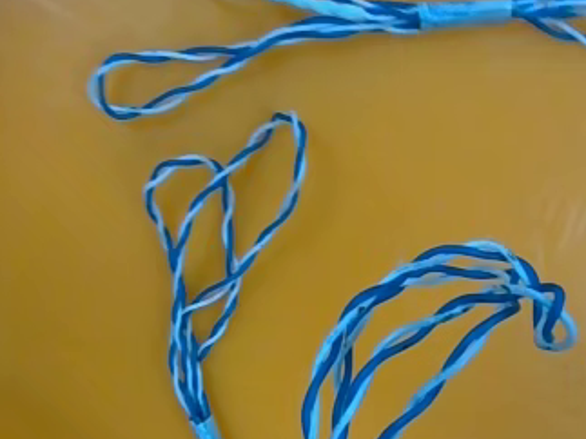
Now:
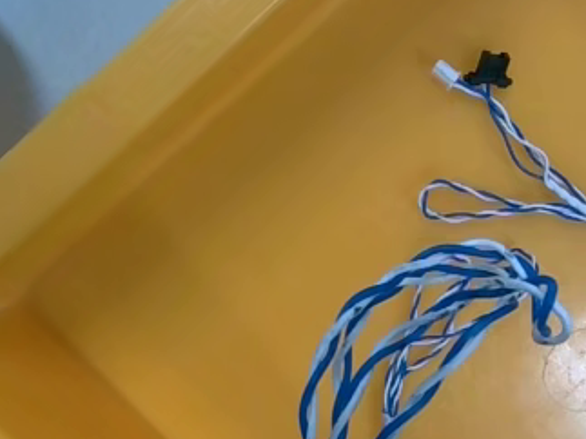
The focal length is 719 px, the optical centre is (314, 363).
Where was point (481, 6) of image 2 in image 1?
out of view
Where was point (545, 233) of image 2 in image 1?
[309, 74]
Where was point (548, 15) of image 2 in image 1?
out of view
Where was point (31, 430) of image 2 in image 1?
out of view
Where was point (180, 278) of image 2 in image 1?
out of view
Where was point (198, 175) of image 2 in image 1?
out of view
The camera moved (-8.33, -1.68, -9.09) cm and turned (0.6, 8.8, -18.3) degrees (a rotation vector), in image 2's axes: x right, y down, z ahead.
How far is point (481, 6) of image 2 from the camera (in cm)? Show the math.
Match in image 1: out of view, so can't triangulate
Estimated depth: about 22.1 cm
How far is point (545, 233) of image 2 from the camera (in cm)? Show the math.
Match in image 1: (309, 74)
Lens distortion: small
Without the rotation = (309, 74) rotated by (-0.6, -8.8, 18.3) degrees = (290, 77)
Parallax in x = 290 - 545 = -255 px
Pixels from centre = 290 - 314 = -24 px
Depth = (focal length * move right - pixels from centre * move ahead) / parallax = (719 * (-8.33) - (-24) * (-9.09)) / (-255) = (-5989.27 - 218.16) / (-255) = -6207.43 / (-255) = 24.3 cm
